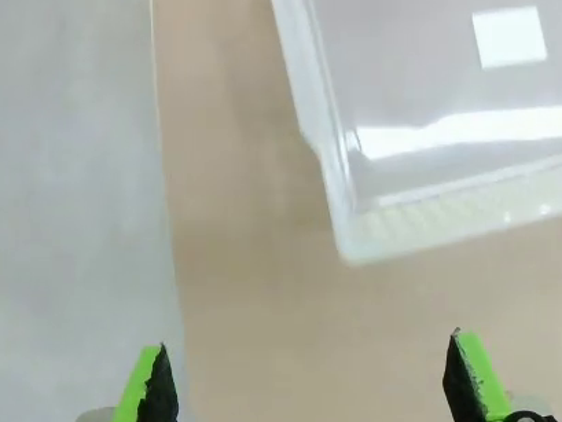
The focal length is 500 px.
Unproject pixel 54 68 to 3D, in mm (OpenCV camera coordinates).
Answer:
(-557, -347, 1099)

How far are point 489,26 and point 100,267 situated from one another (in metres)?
1.084

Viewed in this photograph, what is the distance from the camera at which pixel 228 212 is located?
32.6 cm

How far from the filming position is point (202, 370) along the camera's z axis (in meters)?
0.348

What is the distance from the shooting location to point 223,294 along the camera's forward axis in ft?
1.104

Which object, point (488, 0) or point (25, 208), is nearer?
point (488, 0)

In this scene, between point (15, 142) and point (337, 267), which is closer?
point (337, 267)

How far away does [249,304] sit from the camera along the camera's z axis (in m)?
0.336

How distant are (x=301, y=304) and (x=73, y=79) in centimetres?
99.9

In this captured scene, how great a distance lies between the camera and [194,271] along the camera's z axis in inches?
13.19

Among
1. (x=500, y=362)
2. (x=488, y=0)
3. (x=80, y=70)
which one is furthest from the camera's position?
(x=80, y=70)

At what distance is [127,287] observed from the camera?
1.173 m

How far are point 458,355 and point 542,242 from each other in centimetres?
23.4

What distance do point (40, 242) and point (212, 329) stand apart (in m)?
1.007

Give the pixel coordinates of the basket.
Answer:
(335, 160)

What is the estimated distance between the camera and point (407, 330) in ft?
1.088

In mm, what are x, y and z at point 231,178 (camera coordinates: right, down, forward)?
(-32, -21, 323)

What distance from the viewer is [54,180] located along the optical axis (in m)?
1.145
